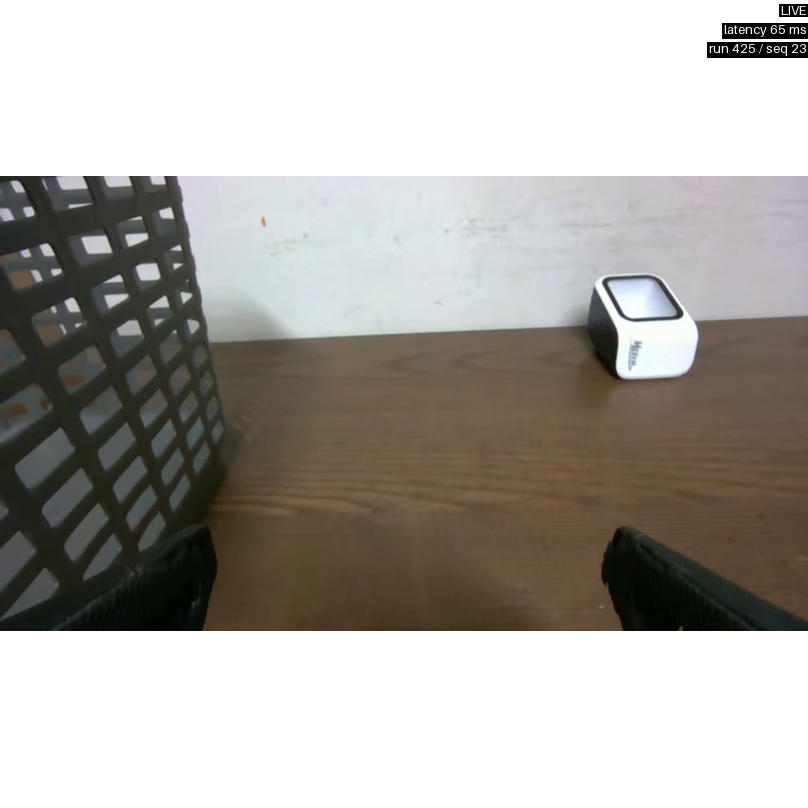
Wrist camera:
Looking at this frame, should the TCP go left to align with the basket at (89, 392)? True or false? true
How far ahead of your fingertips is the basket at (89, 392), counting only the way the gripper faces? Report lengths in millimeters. 95
